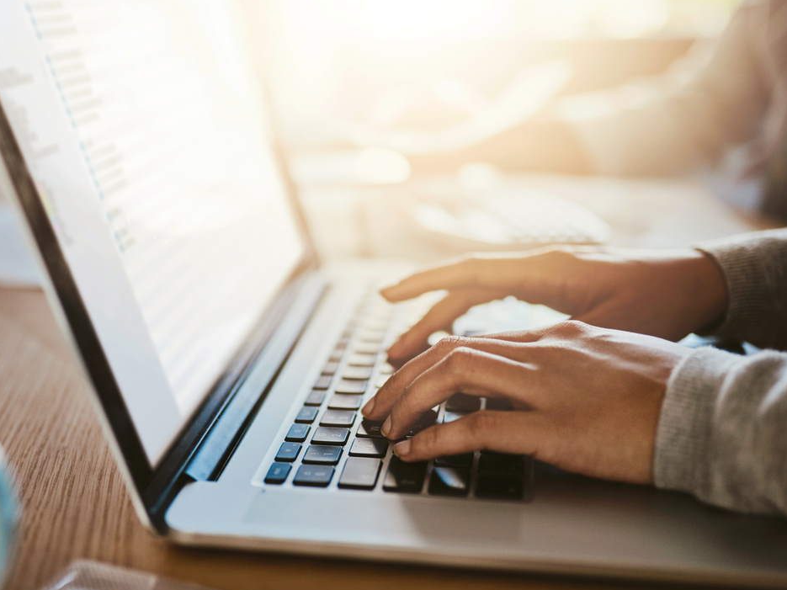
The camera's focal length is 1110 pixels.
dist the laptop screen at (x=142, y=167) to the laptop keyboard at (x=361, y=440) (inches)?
approx 6.2 inches
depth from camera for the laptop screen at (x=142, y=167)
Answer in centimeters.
I'd estimate 48.9 centimeters.
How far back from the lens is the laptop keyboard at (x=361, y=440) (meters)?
0.437 meters from the camera.
